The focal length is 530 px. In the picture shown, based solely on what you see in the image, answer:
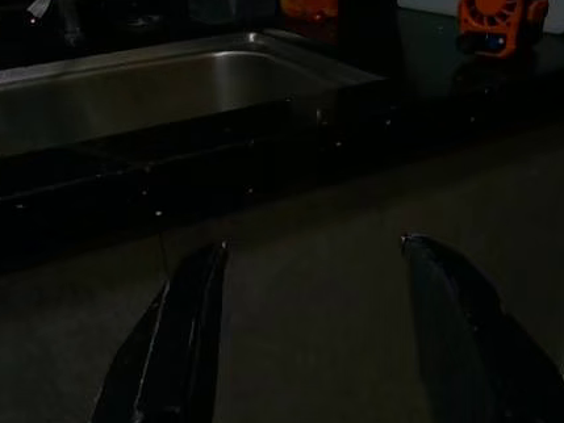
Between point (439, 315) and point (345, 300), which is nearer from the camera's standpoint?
point (439, 315)

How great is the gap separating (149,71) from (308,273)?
1.411ft

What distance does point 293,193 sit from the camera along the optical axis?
1.435 ft

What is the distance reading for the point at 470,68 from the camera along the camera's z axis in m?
0.52

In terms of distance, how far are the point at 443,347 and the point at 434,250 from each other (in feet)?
0.06

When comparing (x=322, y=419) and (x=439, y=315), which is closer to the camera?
(x=439, y=315)

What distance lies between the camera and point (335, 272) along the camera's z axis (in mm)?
503

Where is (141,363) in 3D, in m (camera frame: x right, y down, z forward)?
(-0.019, 0.021, 0.074)

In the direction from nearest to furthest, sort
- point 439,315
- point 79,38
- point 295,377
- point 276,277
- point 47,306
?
point 439,315, point 47,306, point 276,277, point 295,377, point 79,38

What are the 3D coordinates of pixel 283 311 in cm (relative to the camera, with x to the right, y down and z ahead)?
(0.1, 9.1, 49.6)

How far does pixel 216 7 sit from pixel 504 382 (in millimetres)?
825

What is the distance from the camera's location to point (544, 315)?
71.4 cm

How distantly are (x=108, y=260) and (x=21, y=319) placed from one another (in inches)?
2.87

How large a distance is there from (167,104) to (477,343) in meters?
0.76

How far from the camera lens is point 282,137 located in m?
0.39

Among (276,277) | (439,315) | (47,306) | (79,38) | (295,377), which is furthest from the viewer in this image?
(79,38)

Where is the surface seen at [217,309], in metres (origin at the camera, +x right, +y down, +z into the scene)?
(-0.011, 0.016, 0.092)

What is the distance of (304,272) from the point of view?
486mm

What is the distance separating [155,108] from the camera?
0.78 m

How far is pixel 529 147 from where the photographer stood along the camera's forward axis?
21.61 inches

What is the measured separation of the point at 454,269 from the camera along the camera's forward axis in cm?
9.2

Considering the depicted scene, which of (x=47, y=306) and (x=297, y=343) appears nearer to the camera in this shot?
(x=47, y=306)

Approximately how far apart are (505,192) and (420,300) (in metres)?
0.50
